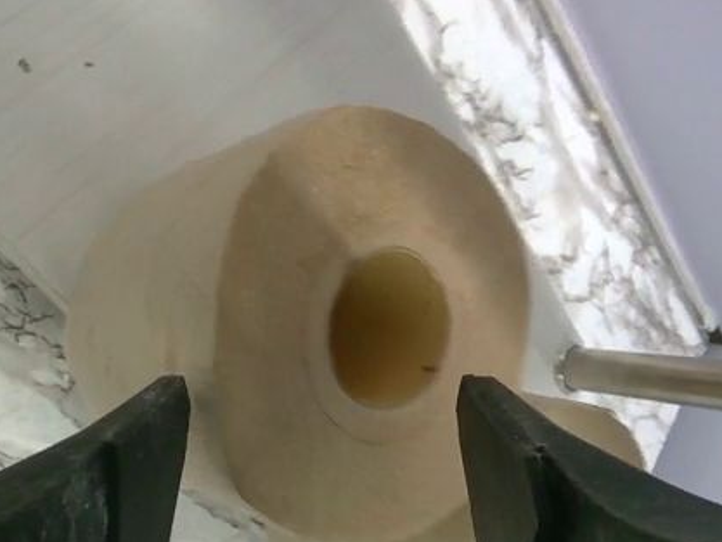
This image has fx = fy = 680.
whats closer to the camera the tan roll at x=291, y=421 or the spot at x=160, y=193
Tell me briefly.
The tan roll at x=291, y=421 is closer.
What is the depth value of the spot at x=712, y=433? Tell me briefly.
About 24.5 inches from the camera.
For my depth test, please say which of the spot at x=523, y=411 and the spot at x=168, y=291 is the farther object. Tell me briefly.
It would be the spot at x=168, y=291.
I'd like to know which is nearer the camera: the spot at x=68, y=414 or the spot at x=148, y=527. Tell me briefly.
The spot at x=148, y=527 is closer to the camera.
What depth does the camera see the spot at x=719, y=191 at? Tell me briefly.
Approximately 22.1 inches.
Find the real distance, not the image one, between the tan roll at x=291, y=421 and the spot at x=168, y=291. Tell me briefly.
Approximately 1.8 inches.
